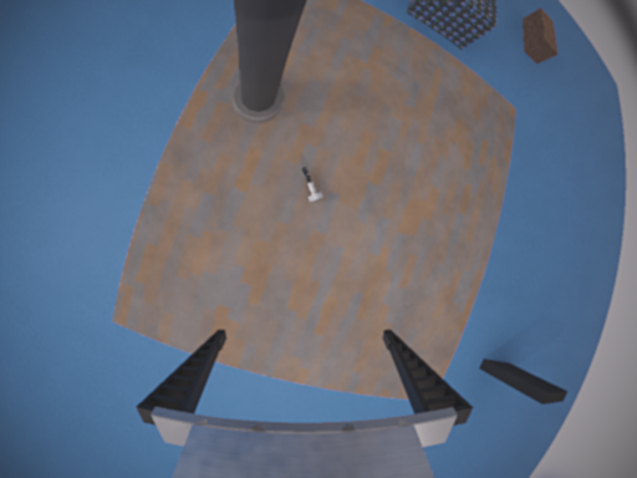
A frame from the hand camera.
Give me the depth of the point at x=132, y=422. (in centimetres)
111.8

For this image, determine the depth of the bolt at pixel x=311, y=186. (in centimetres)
46.7

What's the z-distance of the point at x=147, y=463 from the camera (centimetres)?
113.4

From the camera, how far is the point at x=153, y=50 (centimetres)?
106.1

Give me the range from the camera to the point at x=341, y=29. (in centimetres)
48.1

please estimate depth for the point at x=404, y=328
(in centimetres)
54.7

